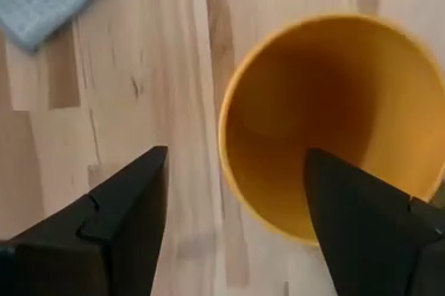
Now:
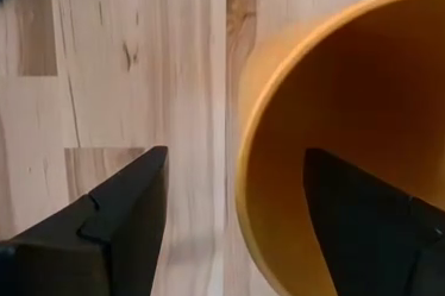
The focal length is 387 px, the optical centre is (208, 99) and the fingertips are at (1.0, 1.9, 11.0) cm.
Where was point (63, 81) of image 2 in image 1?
[85, 110]
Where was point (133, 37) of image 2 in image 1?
[139, 73]
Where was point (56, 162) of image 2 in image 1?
[81, 178]
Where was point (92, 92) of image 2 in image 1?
[108, 118]
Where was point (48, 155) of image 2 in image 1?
[74, 172]
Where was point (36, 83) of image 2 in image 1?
[63, 114]
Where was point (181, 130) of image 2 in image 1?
[182, 145]
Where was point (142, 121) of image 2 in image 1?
[149, 139]
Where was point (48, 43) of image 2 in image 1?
[72, 81]
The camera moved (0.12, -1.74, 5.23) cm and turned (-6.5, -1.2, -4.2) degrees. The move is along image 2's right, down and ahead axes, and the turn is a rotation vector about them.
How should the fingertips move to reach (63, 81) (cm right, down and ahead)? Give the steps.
Same point in image 1: (85, 110)
Lens distortion: small
Without the rotation = (85, 110) rotated by (6.5, 1.2, 4.2) degrees = (94, 57)
Parallax in x = 94 - 63 = 31 px
Pixels from centre = 94 - 208 = -114 px
Depth = (focal length × move right - pixels from centre × move ahead) / parallax = (387 × 0.12 - (-114) × 5.23) / 31 = (46.44 - (-596.22)) / 31 = 642.66 / 31 = 20.7 cm
Right of the camera = (x - centre x) × depth / focal length = (63 - 208) × 20.7 / 387 = -7.8 cm
Down from the camera = (y - centre y) × depth / focal length = (81 - 99) × 20.7 / 387 = -1.0 cm
Offset = (right, down, depth) - fingertips = (-7.8, -1.0, 20.7) - (1.0, 1.9, 11.0) = (-8.8, -2.9, 9.7) cm
Between the fingers? no
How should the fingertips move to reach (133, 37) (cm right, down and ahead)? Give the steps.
Same point in image 1: (139, 73)
Lens distortion: small
Without the rotation = (139, 73) rotated by (6.5, 1.2, 4.2) degrees = (150, 24)
Parallax in x = 150 - 133 = 17 px
Pixels from centre = 150 - 208 = -58 px
Depth = (focal length × move right - pixels from centre × move ahead) / parallax = (387 × 0.12 - (-58) × 5.23) / 17 = (46.44 - (-303.34)) / 17 = 349.78 / 17 = 20.6 cm
Right of the camera = (x - centre x) × depth / focal length = (133 - 208) × 20.6 / 387 = -4.0 cm
Down from the camera = (y - centre y) × depth / focal length = (37 - 99) × 20.6 / 387 = -3.3 cm
Offset = (right, down, depth) - fingertips = (-4.0, -3.3, 20.6) - (1.0, 1.9, 11.0) = (-5.0, -5.2, 9.6) cm
Between the fingers? no
